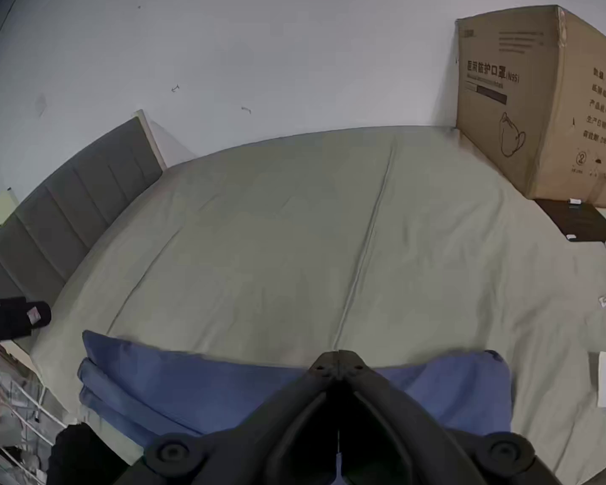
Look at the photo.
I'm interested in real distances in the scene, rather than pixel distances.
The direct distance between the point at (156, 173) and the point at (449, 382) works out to 143.7 cm.
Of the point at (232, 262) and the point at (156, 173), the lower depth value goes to the point at (232, 262).
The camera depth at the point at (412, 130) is 83.0 cm.
